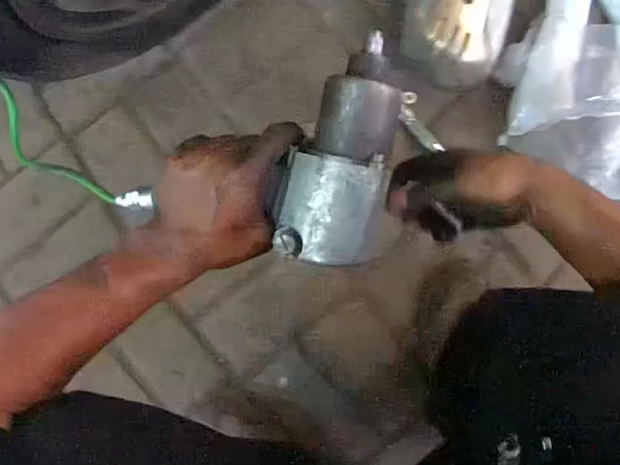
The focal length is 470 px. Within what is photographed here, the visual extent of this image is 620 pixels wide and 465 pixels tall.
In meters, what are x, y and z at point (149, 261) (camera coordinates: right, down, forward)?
(-0.114, 0.023, 0.327)

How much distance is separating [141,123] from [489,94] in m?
0.54

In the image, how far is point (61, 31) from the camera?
402mm

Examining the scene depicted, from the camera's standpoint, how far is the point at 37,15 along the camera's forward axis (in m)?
0.36

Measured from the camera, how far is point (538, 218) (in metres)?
0.37

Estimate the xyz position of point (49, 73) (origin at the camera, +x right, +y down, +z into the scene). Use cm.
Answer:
(-30.1, -17.2, 45.9)

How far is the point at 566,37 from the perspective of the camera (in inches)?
25.23

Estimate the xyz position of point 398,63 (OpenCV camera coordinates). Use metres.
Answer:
(0.137, -0.251, 0.671)

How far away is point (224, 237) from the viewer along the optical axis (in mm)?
340

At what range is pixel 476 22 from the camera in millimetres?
623

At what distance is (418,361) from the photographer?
640 mm

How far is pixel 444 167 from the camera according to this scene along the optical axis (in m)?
0.41

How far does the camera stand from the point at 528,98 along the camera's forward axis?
2.159ft
